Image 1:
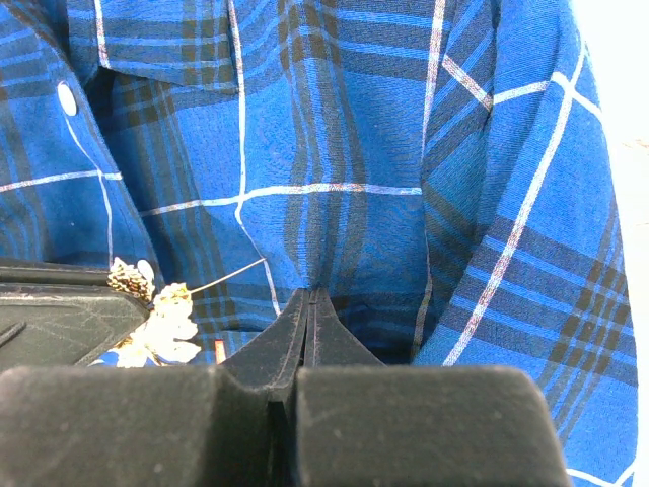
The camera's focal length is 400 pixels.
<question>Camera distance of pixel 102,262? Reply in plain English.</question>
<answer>The estimated depth of pixel 102,262 from the camera is 22.5 centimeters.</answer>
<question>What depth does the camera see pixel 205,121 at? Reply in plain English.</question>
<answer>Looking through the camera, pixel 205,121 is about 18.5 centimeters away.</answer>
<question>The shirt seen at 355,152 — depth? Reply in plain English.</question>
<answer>The camera sees the shirt seen at 355,152 at a depth of 14.9 centimeters.</answer>
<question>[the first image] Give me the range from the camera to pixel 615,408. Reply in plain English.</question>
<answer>Pixel 615,408 has a depth from the camera of 15.3 centimeters.</answer>
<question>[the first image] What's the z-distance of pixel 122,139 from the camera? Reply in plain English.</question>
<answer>Along the camera's viewing axis, pixel 122,139 is 19.9 centimeters out.</answer>
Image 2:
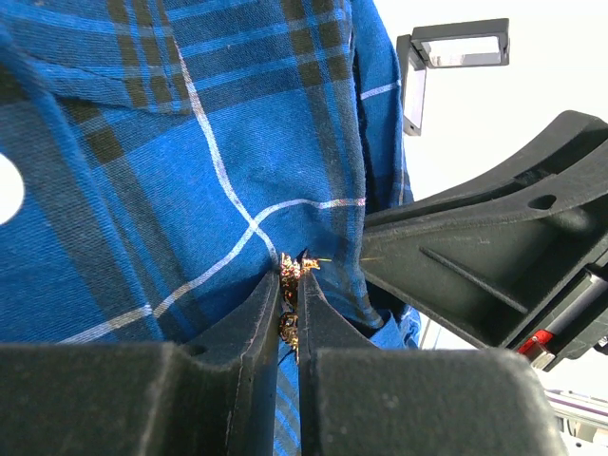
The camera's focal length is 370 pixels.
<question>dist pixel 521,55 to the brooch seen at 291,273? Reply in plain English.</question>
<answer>The vector from pixel 521,55 to the brooch seen at 291,273 has a length of 49.4 centimeters.</answer>
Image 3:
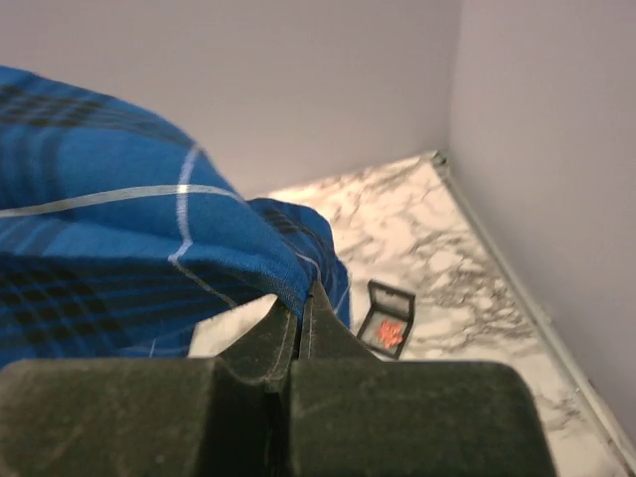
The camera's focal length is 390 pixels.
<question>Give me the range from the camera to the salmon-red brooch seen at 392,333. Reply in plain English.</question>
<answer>The salmon-red brooch seen at 392,333 appears at a camera distance of 57.9 centimeters.</answer>
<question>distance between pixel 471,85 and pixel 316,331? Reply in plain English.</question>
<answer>From pixel 471,85 to pixel 316,331 it is 69.3 centimeters.</answer>
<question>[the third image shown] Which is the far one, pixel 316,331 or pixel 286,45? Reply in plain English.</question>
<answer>Looking at pixel 316,331 and pixel 286,45, the one further back is pixel 286,45.</answer>
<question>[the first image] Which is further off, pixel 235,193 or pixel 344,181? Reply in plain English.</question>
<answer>When pixel 235,193 and pixel 344,181 are compared by camera distance, the farther is pixel 235,193.</answer>
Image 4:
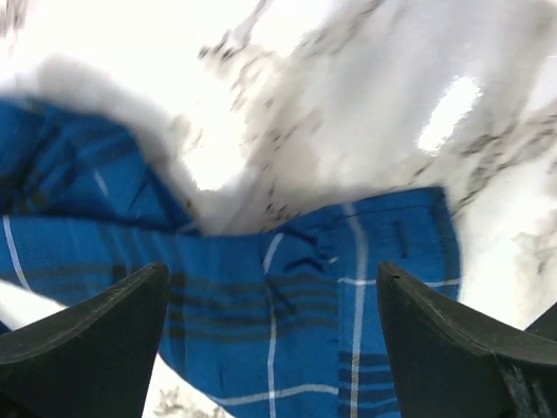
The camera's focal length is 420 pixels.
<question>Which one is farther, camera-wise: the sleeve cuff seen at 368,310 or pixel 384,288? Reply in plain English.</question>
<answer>As for the sleeve cuff seen at 368,310 and pixel 384,288, the farther away is the sleeve cuff seen at 368,310.</answer>
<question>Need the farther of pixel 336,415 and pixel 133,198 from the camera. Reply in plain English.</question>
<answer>Measured from the camera, the farther of pixel 336,415 and pixel 133,198 is pixel 336,415.</answer>
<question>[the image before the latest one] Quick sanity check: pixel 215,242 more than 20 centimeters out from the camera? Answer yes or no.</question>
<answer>no</answer>
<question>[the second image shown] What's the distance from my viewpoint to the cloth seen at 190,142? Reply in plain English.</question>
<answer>From where the picture was taken, the cloth seen at 190,142 is about 11.1 centimeters away.</answer>
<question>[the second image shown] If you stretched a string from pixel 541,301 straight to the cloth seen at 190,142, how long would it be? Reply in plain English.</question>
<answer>In the real scene, pixel 541,301 and the cloth seen at 190,142 are separated by 14.0 centimeters, point to point.</answer>
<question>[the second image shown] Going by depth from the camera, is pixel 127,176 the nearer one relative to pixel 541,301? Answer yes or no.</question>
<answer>yes</answer>
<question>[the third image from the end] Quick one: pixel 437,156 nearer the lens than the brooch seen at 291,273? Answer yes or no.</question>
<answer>no</answer>
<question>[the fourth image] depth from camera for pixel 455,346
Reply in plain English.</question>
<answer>The distance from the camera to pixel 455,346 comes out to 7.8 centimeters.</answer>
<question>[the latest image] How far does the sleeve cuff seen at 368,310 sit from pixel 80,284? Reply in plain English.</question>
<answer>From pixel 80,284 to the sleeve cuff seen at 368,310 it is 13.9 centimeters.</answer>
